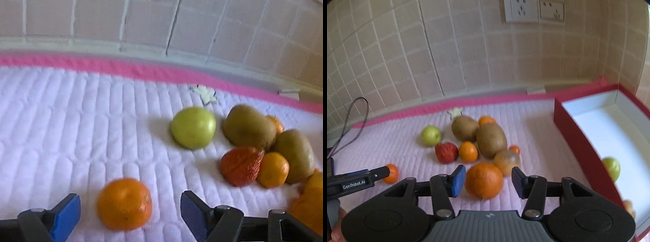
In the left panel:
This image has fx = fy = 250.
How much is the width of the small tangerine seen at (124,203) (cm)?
4.2 cm
